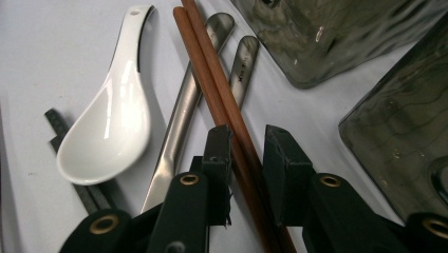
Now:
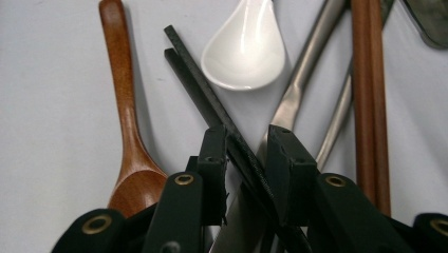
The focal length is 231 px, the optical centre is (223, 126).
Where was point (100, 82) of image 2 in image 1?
out of view
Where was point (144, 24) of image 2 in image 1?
[15, 114]
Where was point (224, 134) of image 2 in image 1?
on the gripper
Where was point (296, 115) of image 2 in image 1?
hidden
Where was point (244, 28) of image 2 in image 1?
[113, 104]
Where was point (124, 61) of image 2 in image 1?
out of view
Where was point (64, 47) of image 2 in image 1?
out of view
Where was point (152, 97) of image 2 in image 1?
[21, 197]
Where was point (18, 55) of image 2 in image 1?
out of view
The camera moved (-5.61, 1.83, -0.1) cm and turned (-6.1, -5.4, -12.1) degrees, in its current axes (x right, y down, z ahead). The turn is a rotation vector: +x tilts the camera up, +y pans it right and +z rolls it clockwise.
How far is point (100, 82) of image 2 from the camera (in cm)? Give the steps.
Match in image 1: out of view, so can't triangulate
Depth ~ 13.5 cm
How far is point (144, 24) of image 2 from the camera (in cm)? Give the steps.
Match in image 1: (15, 114)
Lens distortion: small
Corrected for the turn = (15, 114) rotated by (6.1, 5.4, 12.1) degrees = (57, 52)
Parallax in x = 57 - 144 = -87 px
Pixels from centre = 57 - 223 = -166 px
Depth = (focal length * move right - pixels from centre * move ahead) / parallax = (231 * (-5.61) - (-166) * (-0.1)) / (-87) = (-1295.91 - 16.6) / (-87) = -1312.51 / (-87) = 15.1 cm
